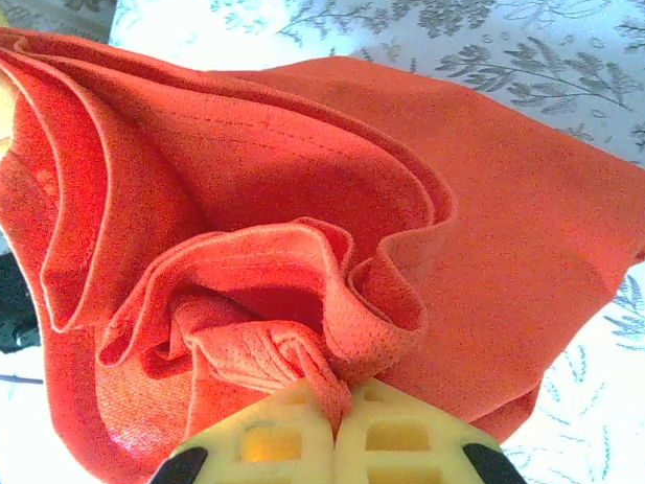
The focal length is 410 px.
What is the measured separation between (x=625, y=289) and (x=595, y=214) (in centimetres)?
4.1

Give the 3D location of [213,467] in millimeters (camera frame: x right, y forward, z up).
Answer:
(-16, 58, -32)

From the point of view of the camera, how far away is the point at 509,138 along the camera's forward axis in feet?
0.72

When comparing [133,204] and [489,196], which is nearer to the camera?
[133,204]

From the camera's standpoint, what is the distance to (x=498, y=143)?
0.22 metres

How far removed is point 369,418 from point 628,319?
0.613 feet

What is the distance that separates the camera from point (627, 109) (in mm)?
197

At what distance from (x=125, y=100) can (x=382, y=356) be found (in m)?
0.10

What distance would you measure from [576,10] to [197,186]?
0.22m

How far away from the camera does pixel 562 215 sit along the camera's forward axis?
19.6 cm

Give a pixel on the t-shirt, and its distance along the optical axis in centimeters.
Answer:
(493, 213), 20.9 centimeters

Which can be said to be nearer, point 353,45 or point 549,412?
point 549,412

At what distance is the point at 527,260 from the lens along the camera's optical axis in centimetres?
19.3

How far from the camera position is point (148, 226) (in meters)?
0.12

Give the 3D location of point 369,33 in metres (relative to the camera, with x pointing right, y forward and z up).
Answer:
(0.034, 0.291, 0.149)

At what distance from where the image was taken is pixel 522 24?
0.23m

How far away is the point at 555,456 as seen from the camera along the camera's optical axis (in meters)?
0.21

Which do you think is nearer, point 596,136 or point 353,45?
point 596,136
